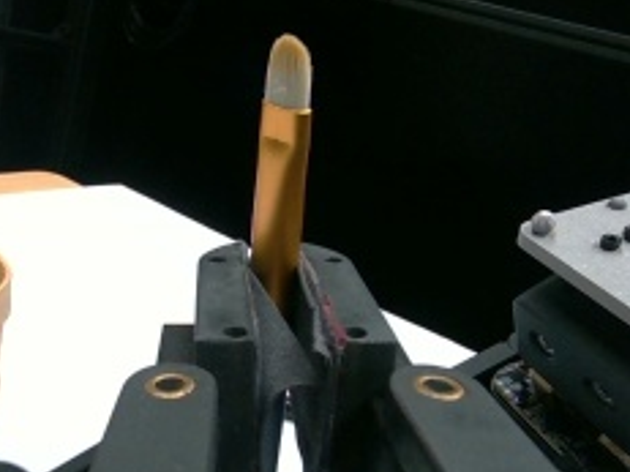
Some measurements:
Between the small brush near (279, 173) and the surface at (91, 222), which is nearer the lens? the small brush near (279, 173)
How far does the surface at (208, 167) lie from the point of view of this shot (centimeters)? 140.3 cm
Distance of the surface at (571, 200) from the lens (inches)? 44.0 in
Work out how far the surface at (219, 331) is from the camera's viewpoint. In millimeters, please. 80 mm
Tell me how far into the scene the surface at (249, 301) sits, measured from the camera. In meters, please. 0.090 m
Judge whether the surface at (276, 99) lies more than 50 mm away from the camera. yes
